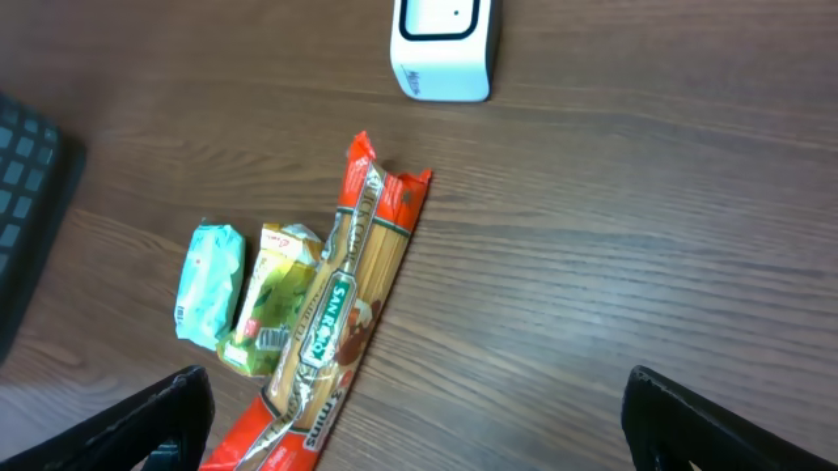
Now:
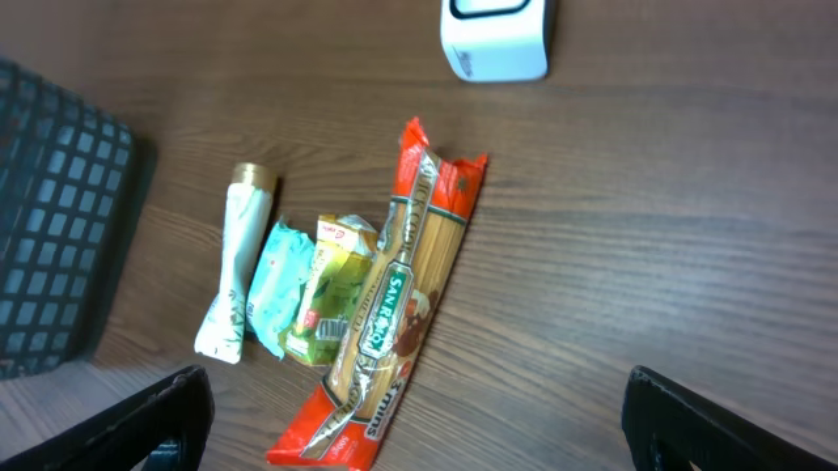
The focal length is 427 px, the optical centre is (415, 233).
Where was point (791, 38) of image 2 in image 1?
[694, 81]
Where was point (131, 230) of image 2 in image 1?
[52, 234]
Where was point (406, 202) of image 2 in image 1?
[351, 213]
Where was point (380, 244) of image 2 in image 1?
[324, 253]
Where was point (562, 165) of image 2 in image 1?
[501, 182]
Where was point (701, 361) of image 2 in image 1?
[620, 366]
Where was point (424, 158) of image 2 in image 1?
[371, 171]
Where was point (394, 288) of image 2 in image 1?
[337, 297]
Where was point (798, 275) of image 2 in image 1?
[699, 287]
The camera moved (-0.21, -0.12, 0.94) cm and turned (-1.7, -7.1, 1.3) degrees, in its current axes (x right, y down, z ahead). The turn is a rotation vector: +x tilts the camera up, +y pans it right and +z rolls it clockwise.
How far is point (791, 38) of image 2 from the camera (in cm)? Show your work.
Match in image 1: (694, 81)
Lens distortion: small
With the camera's turn undone = (694, 81) rotated by (1.7, 7.1, -1.3) degrees = (777, 43)
Disparity in x = 777 - 791 = -14 px
Pixels from centre = 777 - 415 = 362 px
Depth = (focal length * move right - pixels from centre * move ahead) / disparity = (427 * (-0.21) - 362 * 0.94) / (-14) = (-89.67 - 340.28) / (-14) = -429.95 / (-14) = 30.7 cm
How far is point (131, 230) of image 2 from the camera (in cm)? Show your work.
Match in image 1: (52, 234)
Lens distortion: small
With the camera's turn undone = (52, 234) rotated by (1.7, 7.1, -1.3) degrees = (135, 229)
Disparity in x = 135 - 131 = 4 px, too small to triangulate
Depth by eye ~ 60.6 cm
